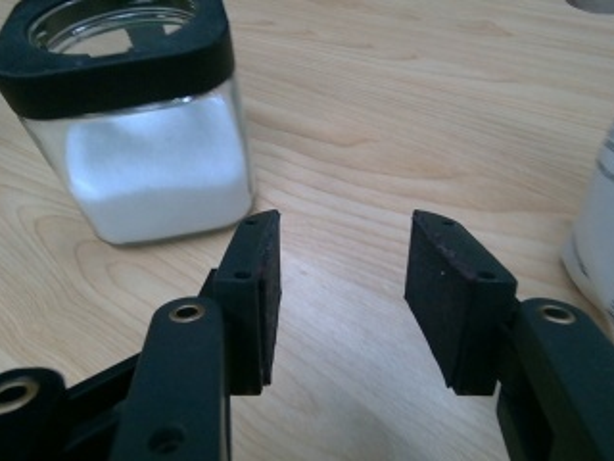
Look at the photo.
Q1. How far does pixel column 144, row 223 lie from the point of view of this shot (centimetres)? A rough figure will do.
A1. 17 centimetres.

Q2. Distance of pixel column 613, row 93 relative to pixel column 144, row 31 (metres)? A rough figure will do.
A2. 0.25 metres.

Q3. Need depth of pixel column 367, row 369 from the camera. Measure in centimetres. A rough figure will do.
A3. 14 centimetres.

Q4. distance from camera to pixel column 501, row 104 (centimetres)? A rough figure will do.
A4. 24 centimetres.

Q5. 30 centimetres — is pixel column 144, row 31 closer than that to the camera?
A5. Yes.

